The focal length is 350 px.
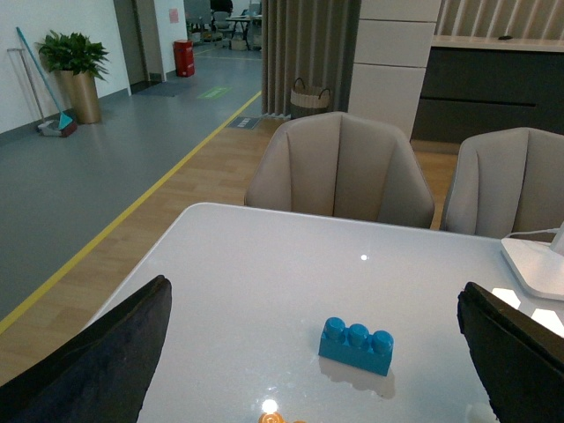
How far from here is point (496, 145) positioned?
78.2 centimetres

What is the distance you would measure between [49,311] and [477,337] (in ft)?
5.790

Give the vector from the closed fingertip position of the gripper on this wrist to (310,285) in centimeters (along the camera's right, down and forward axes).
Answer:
(4.3, 10.1, 52.4)

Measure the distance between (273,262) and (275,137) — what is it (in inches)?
12.98

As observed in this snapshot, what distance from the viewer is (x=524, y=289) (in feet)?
2.061

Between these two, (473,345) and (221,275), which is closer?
(473,345)

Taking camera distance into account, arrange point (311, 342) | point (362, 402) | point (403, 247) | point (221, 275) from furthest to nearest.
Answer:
point (403, 247), point (221, 275), point (311, 342), point (362, 402)

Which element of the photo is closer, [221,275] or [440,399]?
[440,399]

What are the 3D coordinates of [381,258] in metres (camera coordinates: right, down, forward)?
(0.201, 0.085, 0.708)

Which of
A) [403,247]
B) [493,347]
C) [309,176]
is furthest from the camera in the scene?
[309,176]

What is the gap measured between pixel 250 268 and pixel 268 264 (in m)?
0.035

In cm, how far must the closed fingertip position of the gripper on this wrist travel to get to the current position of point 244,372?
41.6

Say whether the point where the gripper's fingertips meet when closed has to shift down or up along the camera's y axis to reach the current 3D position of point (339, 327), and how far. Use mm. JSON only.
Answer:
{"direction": "down", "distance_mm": 124}

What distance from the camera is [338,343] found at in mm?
460

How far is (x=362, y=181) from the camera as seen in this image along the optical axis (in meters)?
0.855

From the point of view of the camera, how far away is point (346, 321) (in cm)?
54.9

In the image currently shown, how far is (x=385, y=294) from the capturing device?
1.992 feet

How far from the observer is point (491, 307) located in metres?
0.086

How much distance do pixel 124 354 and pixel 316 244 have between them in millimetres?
684

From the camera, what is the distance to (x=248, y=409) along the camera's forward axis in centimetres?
42.5

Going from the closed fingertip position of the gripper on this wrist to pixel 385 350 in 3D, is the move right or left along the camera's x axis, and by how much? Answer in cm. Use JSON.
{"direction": "right", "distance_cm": 12.3}

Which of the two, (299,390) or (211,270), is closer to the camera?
(299,390)

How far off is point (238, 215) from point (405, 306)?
0.428 metres

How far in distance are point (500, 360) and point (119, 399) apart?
87 millimetres

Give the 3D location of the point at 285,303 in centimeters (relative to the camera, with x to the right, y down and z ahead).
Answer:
(0.8, 14.5, 58.3)

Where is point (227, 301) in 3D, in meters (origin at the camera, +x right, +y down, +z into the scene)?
(-0.089, 0.142, 0.584)

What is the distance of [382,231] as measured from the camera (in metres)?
0.802
